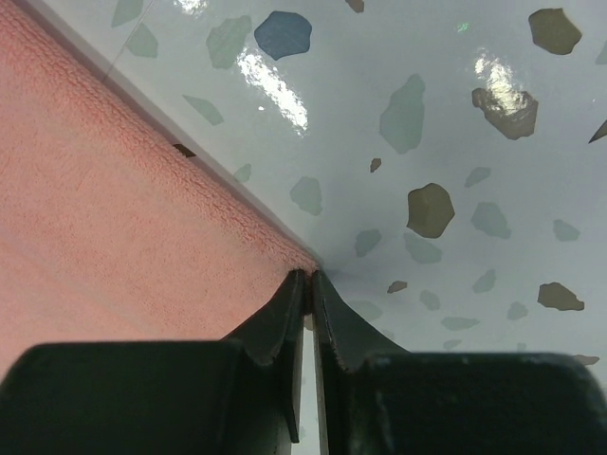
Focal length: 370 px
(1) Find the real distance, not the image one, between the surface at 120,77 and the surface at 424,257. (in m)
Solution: 0.12
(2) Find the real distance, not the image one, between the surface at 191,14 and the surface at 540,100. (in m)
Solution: 0.10
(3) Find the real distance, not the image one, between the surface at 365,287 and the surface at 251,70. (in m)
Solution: 0.09
